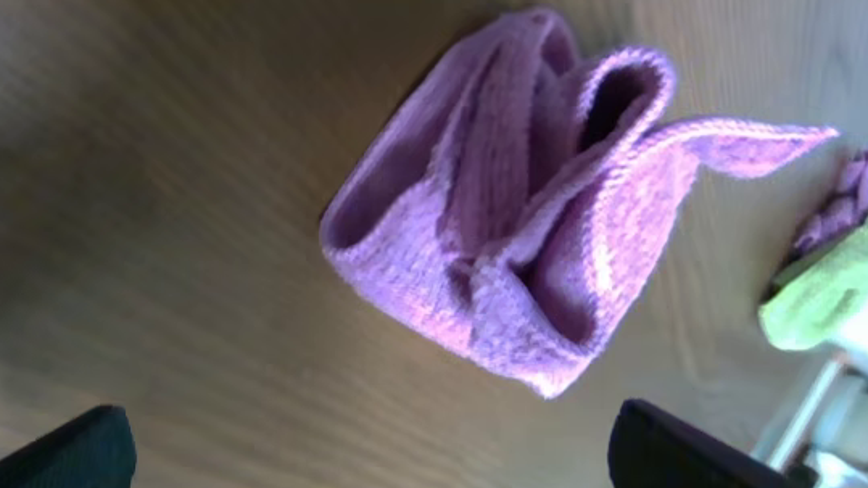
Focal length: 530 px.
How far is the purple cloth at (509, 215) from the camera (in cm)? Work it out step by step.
Real size ~ 10.6 cm
Endpoints: (400, 319), (669, 66)
Apparent size = sqrt((669 - 400)**2 + (319 - 66)**2) = 369 px
Distance from the camera = focal length * real size / apparent size = 530 * 10.6 / 369 = 15.2 cm
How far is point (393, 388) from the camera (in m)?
0.214
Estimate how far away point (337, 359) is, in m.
0.187
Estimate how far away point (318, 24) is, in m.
0.136
